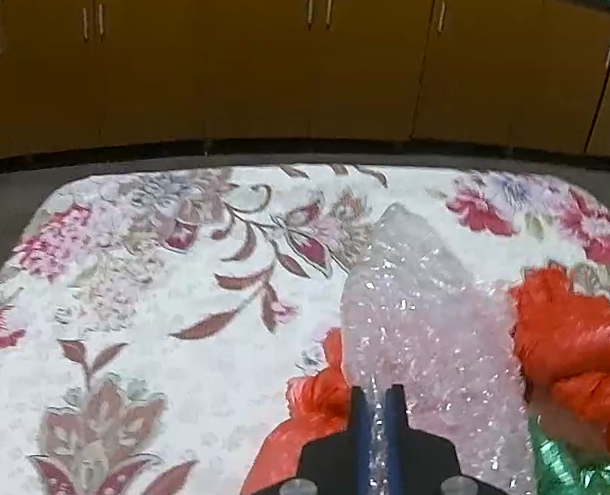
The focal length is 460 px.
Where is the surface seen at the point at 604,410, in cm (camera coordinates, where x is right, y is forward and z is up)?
(13.7, 17.0, -7.4)

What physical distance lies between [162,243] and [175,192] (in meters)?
0.068

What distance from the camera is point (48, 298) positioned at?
0.274 m

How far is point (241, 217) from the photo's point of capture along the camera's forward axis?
0.350 metres

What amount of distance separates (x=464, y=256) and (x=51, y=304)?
0.290m

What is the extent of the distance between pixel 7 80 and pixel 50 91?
200 millimetres

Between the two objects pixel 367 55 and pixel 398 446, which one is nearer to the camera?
pixel 398 446

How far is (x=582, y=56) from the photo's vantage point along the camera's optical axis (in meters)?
1.443

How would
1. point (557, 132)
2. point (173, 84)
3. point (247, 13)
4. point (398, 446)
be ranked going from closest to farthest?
point (398, 446)
point (247, 13)
point (173, 84)
point (557, 132)

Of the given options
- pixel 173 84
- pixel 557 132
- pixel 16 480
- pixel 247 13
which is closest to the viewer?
pixel 16 480

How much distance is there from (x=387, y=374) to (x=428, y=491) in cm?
5.4

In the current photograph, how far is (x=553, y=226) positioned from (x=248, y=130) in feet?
4.449

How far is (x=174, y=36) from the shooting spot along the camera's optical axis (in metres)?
1.368

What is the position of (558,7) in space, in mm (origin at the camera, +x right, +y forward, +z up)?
(879, 1333, 915)

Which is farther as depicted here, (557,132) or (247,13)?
(557,132)

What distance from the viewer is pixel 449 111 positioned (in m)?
1.587

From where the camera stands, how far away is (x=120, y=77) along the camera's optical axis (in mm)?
1423

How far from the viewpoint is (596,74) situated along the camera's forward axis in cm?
148.2

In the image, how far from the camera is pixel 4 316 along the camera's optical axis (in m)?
0.259

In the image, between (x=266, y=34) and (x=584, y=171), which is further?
(x=584, y=171)

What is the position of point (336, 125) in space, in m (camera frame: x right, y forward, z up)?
(0.105, 1.601, 0.436)

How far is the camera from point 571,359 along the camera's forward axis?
191mm

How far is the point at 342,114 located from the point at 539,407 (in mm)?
1482
